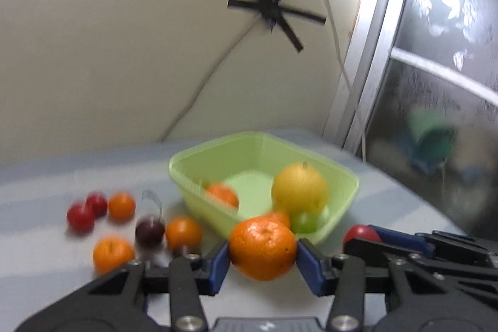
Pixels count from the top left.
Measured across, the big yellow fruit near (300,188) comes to six centimetres.
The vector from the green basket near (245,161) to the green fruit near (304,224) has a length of fourteen centimetres.
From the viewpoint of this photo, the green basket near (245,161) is thirty-six centimetres away.
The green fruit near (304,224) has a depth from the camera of twenty-six centimetres.
